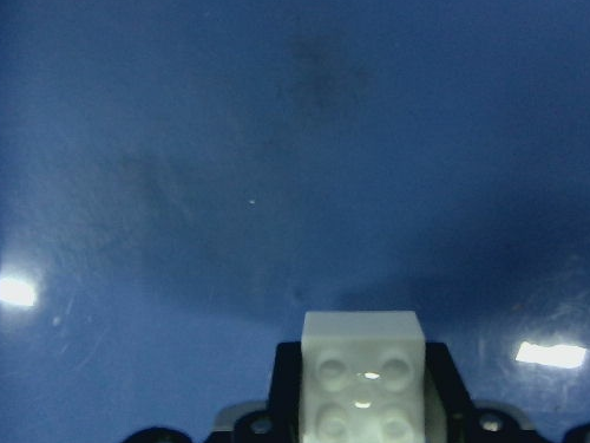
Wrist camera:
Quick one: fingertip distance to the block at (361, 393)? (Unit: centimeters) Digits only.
1.5
